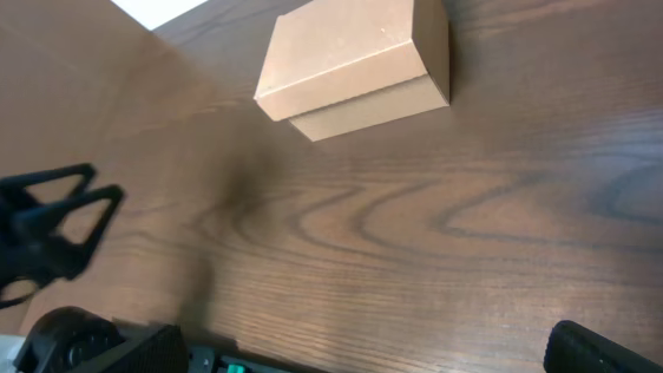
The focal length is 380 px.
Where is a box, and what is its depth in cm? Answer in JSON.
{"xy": [356, 70], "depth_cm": 37.4}
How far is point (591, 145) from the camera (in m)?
0.328
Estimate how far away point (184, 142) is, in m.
0.706
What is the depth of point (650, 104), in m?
0.316
